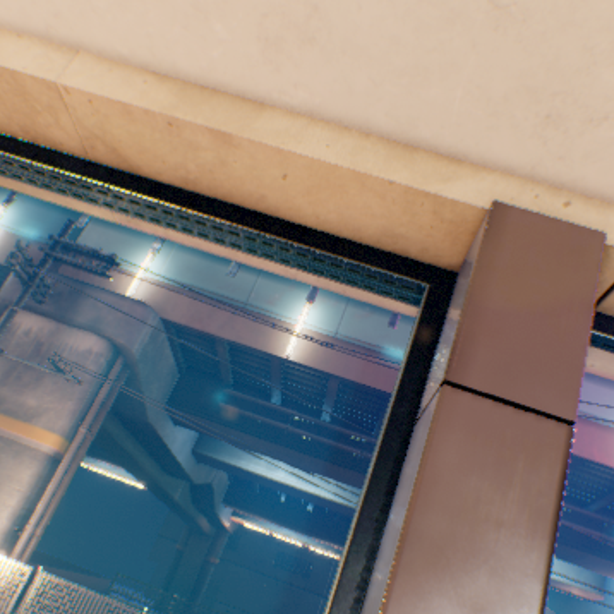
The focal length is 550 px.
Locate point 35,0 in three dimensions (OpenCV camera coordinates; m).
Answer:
(-0.78, -0.87, 1.73)

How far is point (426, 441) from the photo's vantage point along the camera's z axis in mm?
1182

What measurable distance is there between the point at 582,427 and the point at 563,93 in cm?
1540

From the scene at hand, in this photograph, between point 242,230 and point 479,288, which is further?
point 242,230

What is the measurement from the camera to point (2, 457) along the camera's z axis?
13110 mm

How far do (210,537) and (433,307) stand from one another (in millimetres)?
43177

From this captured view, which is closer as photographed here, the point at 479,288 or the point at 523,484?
the point at 523,484

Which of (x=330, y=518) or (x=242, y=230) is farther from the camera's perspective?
(x=330, y=518)

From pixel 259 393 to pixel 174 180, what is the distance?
17.0 metres

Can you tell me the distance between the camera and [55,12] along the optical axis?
1743 millimetres

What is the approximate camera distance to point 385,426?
153 cm

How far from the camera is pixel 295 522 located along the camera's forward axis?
31837 millimetres

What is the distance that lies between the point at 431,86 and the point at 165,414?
18319 mm

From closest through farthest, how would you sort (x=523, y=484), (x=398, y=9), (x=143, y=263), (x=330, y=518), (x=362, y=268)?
(x=523, y=484) < (x=398, y=9) < (x=362, y=268) < (x=143, y=263) < (x=330, y=518)

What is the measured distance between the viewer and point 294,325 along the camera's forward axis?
1599 cm

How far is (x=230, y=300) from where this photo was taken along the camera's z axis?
16334 mm

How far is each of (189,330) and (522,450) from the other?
1618 centimetres

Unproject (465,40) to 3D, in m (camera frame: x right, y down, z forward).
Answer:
(0.37, -0.61, 1.37)

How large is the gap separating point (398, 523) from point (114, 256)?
13.8 metres

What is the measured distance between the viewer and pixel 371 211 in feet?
5.68

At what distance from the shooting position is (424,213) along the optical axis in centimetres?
166

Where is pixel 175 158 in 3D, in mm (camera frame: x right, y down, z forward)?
(-419, -462, 1849)

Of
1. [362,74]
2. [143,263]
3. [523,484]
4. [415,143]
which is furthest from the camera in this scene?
[143,263]
